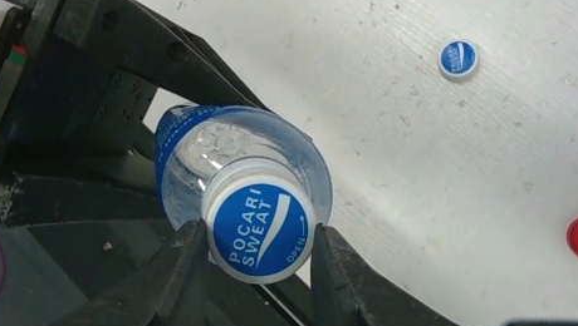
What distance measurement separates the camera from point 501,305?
0.41 m

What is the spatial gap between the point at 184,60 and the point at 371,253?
286mm

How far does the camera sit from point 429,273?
1.412 ft

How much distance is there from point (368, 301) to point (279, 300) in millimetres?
397

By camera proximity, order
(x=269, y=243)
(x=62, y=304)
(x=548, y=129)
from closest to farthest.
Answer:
(x=269, y=243), (x=548, y=129), (x=62, y=304)

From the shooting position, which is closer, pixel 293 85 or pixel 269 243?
pixel 269 243

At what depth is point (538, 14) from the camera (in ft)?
1.35

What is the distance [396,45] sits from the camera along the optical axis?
44.3 cm

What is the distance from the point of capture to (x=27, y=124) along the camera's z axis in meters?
0.18

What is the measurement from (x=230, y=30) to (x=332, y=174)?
161 millimetres

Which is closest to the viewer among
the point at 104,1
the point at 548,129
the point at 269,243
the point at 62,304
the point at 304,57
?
the point at 269,243

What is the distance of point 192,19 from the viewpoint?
0.50m

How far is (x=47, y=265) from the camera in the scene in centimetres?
54.9

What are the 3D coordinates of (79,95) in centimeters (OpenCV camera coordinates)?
(-7.9, -2.5, 20.2)

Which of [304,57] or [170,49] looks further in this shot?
[304,57]

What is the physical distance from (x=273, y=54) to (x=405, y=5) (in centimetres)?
11.8

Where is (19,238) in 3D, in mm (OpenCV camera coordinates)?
(-282, 80, 559)

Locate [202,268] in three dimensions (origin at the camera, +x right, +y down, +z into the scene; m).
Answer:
(-0.017, 0.021, 0.106)

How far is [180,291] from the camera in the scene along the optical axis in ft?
0.30

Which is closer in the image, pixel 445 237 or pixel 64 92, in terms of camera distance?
pixel 64 92

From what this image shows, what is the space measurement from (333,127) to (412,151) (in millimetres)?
68

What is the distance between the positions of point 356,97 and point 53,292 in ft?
1.19

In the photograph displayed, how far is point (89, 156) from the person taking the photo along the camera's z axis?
225 mm
